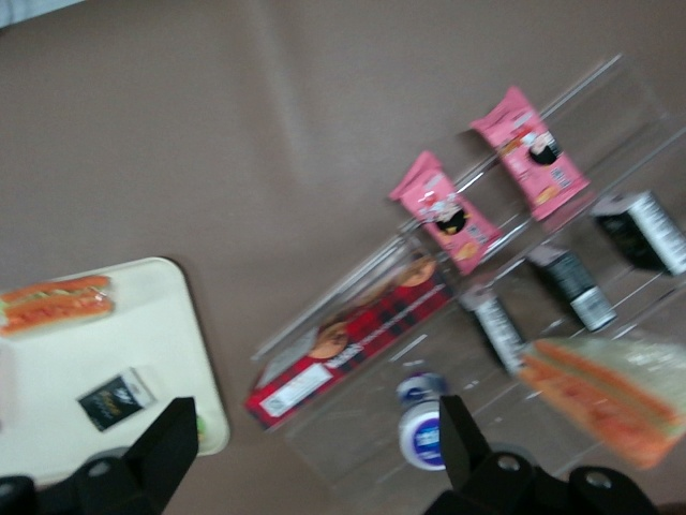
Operator: Measure how far the spot at pixel column 356, row 438 and the spot at pixel column 215, row 411 are from each other. Measure in inches.
Robot: about 7.2 in
Operator: Can you tell how far the spot at pixel column 356, row 438 is from the camera? Measure in inches.
Robot: about 20.7 in
Operator: is the spot at pixel column 650, row 352 behind the spot at pixel column 486, row 190 depth-wise
Robot: no
Operator: Camera distance of the spot at pixel column 639, row 491? Measure in inches.
Robot: about 3.4 in
Operator: So how far away from us is the spot at pixel column 215, row 411 in this picture? Measure in inches.
Robot: about 20.9 in
Operator: How far does the camera sit from the spot at pixel column 175, row 373? Measure in inches.
Robot: about 20.8 in
Operator: the camera and the spot at pixel column 392, row 240 more than 10 in apart?
Robot: yes
Operator: Tell me how far it is between the spot at pixel column 650, row 352 and the spot at pixel column 639, row 491. Measure in inches.
Robot: about 11.2 in
